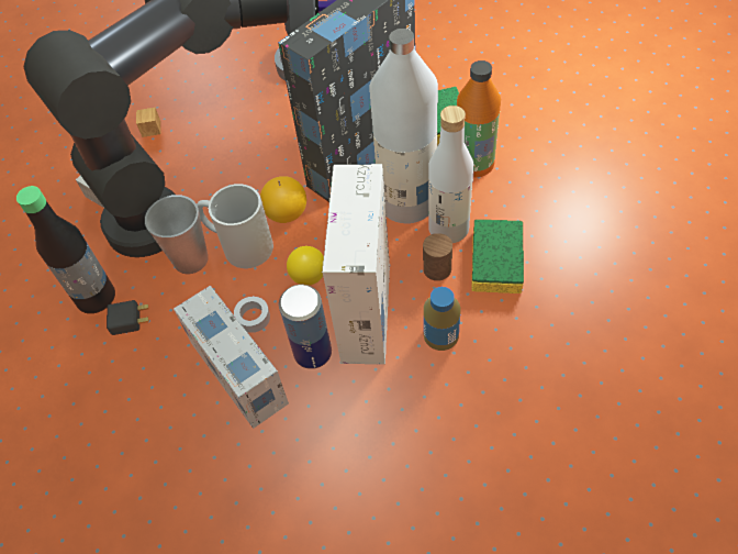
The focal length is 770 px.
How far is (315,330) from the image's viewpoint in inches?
37.86

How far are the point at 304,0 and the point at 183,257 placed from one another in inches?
16.74

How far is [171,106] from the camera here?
1.348 m

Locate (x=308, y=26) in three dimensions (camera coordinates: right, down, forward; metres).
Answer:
(-0.079, -0.324, 1.001)

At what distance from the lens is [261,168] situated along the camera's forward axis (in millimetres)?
1251

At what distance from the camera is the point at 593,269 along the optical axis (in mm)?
1101

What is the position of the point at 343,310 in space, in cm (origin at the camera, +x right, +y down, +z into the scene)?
(-3.1, 4.0, 92.7)

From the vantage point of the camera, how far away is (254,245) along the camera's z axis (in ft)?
3.620

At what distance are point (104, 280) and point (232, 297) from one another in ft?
0.596

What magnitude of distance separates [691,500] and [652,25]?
857 millimetres

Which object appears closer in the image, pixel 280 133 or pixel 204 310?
pixel 204 310

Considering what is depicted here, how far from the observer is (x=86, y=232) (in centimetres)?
120.0

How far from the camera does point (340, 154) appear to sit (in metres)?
1.142

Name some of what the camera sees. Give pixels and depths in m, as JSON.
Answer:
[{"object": "box", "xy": [338, 81], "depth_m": 1.039}, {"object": "mug", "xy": [244, 236], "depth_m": 1.079}, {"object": "can", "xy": [305, 325], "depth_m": 0.943}, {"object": "cup", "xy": [175, 221], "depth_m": 1.124}]

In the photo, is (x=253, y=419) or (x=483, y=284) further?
(x=483, y=284)

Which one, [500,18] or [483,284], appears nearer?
[483,284]

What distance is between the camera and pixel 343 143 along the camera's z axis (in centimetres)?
113.0

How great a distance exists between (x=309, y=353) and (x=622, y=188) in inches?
21.54
